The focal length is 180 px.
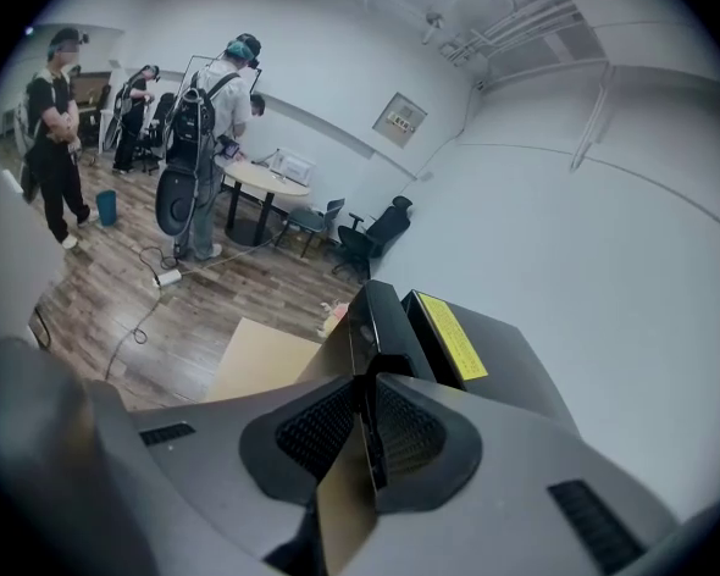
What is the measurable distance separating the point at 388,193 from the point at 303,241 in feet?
4.502

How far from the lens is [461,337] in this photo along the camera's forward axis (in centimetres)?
14.5

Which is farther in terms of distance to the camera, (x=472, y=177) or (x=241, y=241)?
(x=241, y=241)

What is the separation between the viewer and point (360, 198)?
2.449 m

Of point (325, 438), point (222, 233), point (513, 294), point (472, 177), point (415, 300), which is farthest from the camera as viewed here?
point (222, 233)

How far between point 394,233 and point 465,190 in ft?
3.318

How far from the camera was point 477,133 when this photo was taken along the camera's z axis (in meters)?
1.393

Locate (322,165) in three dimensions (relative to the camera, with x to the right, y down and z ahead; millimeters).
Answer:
(-509, -1634, 2168)

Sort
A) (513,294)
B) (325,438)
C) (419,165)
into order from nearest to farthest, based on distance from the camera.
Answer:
1. (325,438)
2. (513,294)
3. (419,165)

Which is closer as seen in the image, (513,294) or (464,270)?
(513,294)

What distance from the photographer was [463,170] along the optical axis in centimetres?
146.9

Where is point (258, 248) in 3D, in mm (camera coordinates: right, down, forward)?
(-1143, -440, 1900)

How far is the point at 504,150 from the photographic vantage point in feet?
3.372

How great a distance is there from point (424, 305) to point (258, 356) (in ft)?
1.743

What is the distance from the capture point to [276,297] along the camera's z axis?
1.609 m

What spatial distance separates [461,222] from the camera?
129.2 cm

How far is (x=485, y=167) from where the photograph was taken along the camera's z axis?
120.3cm

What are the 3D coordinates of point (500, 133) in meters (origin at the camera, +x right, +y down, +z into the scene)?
(1.251, -1.388, 1.088)

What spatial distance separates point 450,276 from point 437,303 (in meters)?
1.210

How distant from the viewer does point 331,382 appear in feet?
0.301

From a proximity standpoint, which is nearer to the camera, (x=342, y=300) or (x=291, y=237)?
(x=342, y=300)

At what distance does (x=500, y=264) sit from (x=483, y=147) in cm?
131.0

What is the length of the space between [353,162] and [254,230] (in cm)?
153.5
